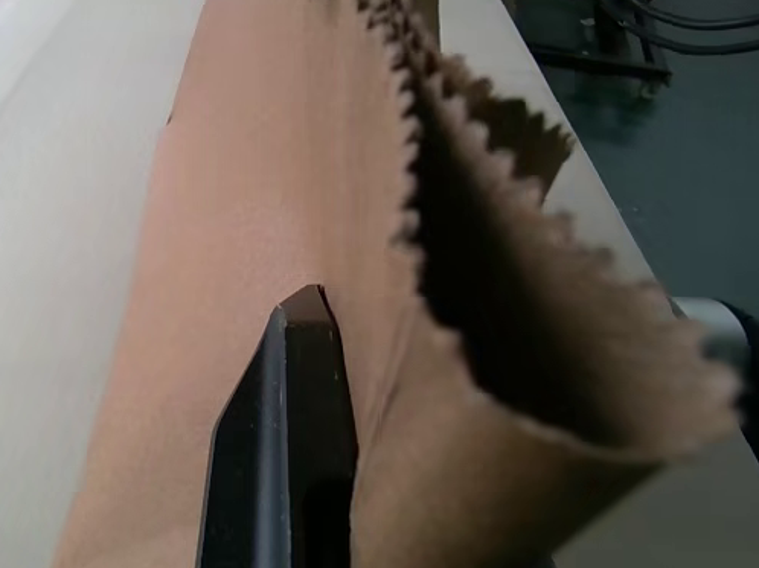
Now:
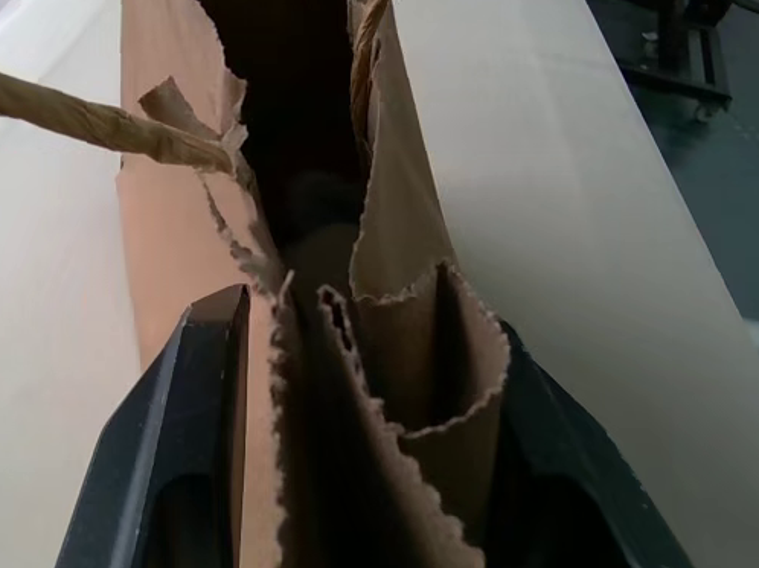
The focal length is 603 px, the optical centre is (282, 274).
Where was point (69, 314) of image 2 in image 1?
[16, 385]
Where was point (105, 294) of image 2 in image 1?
[52, 360]
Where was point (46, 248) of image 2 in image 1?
out of view
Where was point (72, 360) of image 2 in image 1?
[22, 432]
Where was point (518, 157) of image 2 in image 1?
hidden
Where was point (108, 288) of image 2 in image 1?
[55, 354]
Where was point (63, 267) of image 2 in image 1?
[8, 337]
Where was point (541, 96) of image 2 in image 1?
hidden
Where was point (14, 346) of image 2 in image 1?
out of view
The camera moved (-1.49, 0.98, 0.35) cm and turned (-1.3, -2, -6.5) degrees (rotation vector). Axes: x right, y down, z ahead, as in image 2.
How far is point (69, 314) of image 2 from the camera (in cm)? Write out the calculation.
In image 1: (16, 385)
Lens distortion: small
Without the rotation = (16, 385) rotated by (1.3, 2, 6.5) degrees = (32, 340)
Shift in x = 32 - 69 = -37 px
Pixels from centre = 32 - 282 = -250 px
Depth = (focal length · move right - pixels from centre · move ahead) / shift = (603 · (-1.49) - (-250) · 0.35) / (-37) = (-898.47 - (-87.5)) / (-37) = -810.97 / (-37) = 21.9 cm
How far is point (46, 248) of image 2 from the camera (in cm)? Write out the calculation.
In image 1: out of view, so can't triangulate
Estimated depth ≈ 23.0 cm
